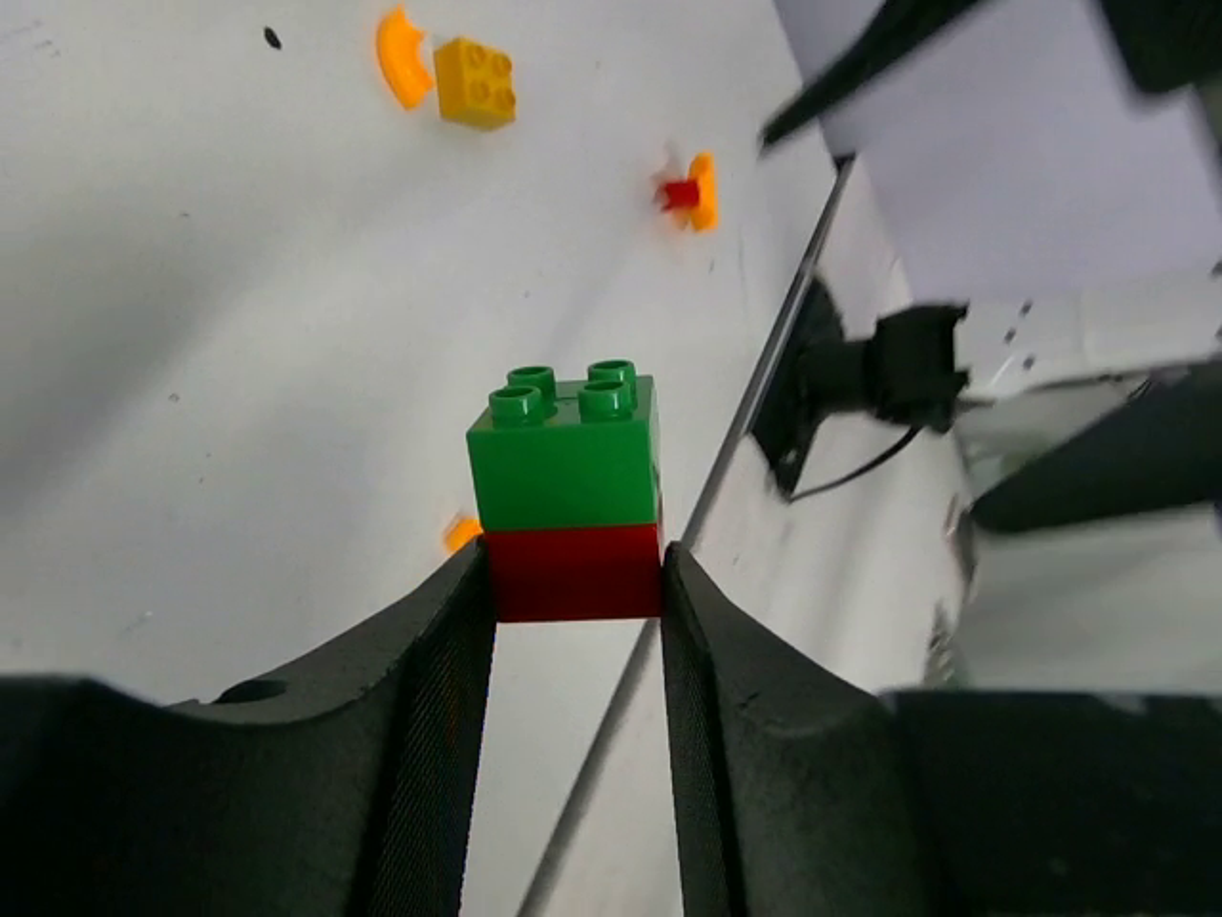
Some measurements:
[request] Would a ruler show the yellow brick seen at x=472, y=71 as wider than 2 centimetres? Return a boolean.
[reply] true
